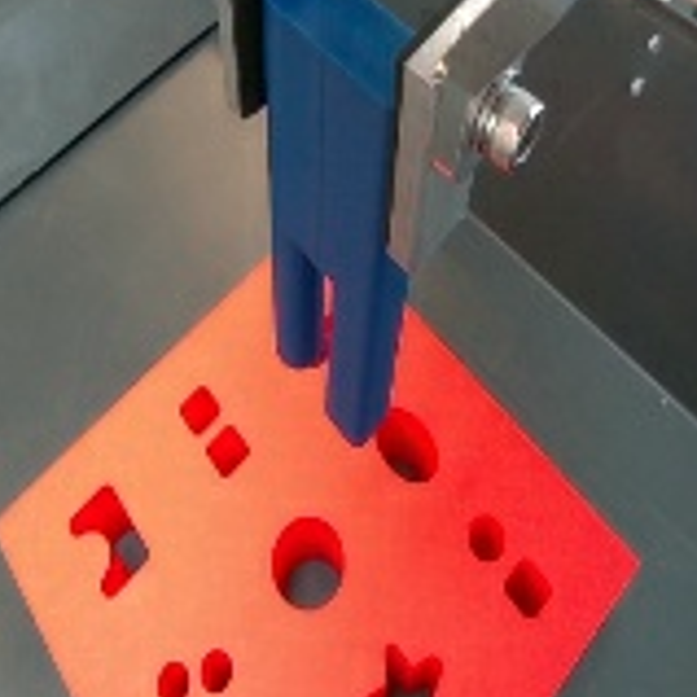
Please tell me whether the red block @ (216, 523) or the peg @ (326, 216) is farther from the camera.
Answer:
the red block
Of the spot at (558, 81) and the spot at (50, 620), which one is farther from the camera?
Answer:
the spot at (558, 81)
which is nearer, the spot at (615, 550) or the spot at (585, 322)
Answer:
the spot at (615, 550)
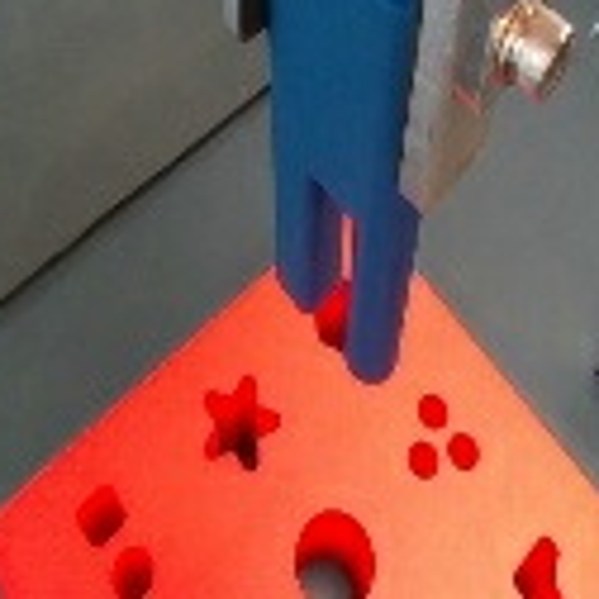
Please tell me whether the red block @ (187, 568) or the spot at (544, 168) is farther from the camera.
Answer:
the spot at (544, 168)
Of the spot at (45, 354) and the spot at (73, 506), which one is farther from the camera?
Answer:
the spot at (45, 354)
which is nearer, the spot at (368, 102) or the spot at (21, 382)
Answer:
the spot at (368, 102)
